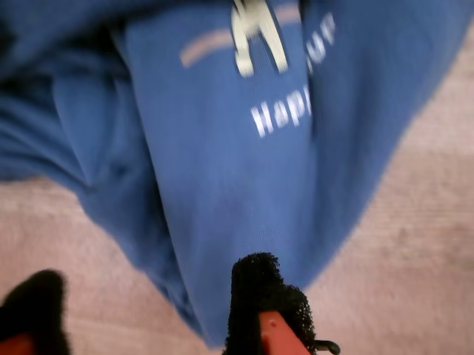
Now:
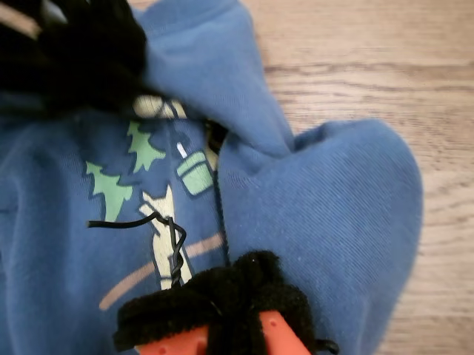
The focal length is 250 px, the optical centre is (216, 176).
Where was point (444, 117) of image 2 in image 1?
out of view
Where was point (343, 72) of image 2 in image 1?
out of view
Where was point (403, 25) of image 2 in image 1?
out of view
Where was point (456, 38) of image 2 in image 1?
out of view
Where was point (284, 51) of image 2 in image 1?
out of view
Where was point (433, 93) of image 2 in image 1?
out of view
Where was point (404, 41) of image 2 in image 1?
out of view
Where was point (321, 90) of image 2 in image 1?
out of view
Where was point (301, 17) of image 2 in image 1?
out of view
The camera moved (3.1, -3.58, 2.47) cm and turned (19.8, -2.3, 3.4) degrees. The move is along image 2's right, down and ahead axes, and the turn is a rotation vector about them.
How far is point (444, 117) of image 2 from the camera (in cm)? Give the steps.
Same point in image 1: out of view, so can't triangulate
Estimated depth ~ 14.5 cm
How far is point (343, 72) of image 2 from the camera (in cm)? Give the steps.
Same point in image 1: out of view, so can't triangulate
Estimated depth ~ 16.1 cm
